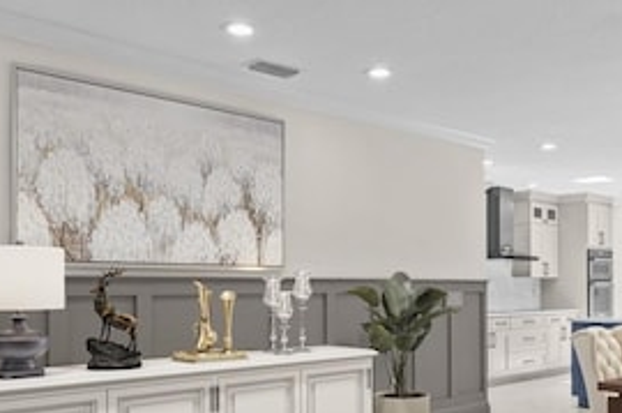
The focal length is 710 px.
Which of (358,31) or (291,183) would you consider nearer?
(358,31)

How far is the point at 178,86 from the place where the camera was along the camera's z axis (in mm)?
4405

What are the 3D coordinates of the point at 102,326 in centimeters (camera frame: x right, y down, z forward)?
(-108, 64, 384)

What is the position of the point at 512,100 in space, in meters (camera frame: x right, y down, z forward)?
(1.45, -0.74, 5.06)

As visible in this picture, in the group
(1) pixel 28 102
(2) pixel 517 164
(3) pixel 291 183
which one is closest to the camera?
(1) pixel 28 102

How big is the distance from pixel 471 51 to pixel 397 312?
1.72 meters

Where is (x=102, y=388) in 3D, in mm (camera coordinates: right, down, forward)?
(-932, 832, 3267)

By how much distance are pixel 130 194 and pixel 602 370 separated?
8.92 feet

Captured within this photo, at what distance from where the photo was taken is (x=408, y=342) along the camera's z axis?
15.5ft

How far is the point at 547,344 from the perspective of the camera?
9007 mm

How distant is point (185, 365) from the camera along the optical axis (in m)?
3.60

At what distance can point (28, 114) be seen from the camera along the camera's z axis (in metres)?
3.80

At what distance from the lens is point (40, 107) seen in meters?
3.84

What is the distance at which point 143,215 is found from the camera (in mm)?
4128

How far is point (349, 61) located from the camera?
14.2ft

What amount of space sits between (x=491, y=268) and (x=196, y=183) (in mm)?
5849

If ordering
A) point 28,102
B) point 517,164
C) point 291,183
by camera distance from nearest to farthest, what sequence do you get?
1. point 28,102
2. point 291,183
3. point 517,164

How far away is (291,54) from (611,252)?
758 centimetres

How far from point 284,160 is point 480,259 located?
2.24m

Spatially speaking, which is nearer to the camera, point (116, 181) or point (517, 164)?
point (116, 181)

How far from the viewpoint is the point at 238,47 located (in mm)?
4141

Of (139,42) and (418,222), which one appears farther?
(418,222)

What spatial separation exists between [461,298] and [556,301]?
4.69 metres
